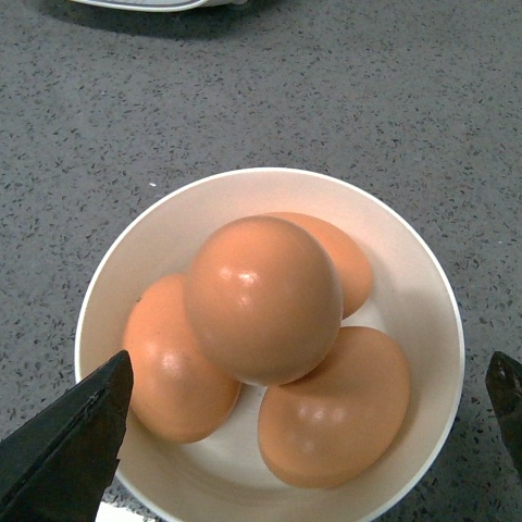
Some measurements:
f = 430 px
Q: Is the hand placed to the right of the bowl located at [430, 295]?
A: No.
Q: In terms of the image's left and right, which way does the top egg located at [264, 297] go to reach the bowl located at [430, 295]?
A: right
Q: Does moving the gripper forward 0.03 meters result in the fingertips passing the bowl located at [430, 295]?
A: No.
